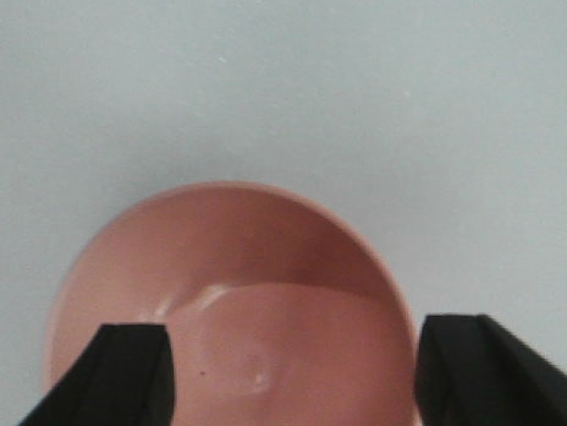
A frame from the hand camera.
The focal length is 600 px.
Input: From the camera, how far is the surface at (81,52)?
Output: 28.5 cm
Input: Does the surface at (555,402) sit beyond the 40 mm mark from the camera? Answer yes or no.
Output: Yes
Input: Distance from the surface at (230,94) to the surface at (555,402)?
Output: 22.2 cm
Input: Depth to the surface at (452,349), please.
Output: 9.7 cm
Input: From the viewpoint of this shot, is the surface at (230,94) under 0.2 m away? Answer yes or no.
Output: No
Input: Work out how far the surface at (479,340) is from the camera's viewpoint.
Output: 9.9 cm
